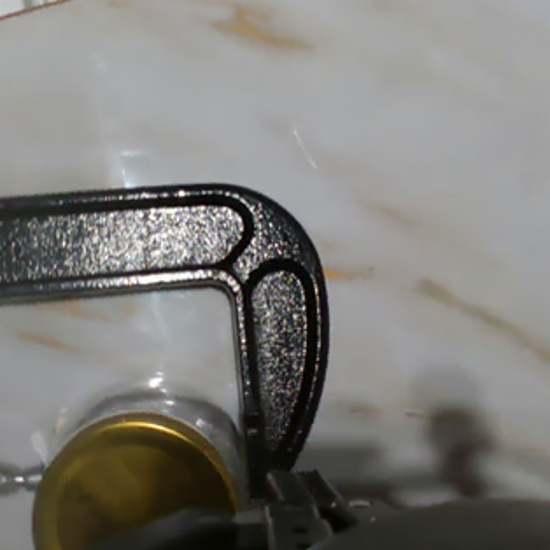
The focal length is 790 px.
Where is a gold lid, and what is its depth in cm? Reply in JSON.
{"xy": [139, 470], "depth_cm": 27.1}
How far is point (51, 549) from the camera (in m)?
0.271
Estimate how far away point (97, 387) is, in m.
0.363
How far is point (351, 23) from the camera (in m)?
0.364
